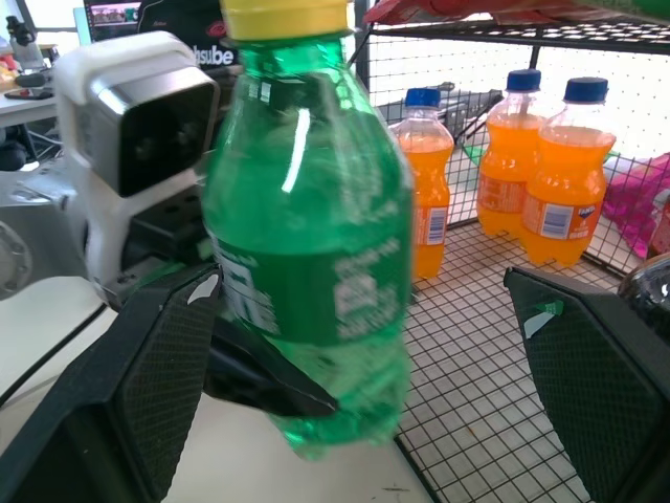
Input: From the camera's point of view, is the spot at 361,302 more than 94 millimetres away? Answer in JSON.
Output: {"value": true}
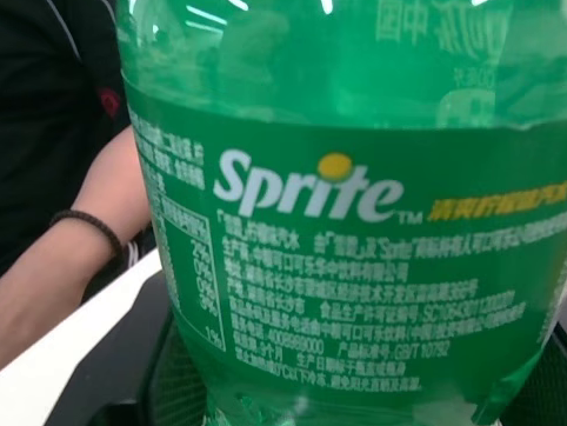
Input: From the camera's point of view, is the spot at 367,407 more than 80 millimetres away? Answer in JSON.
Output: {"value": false}
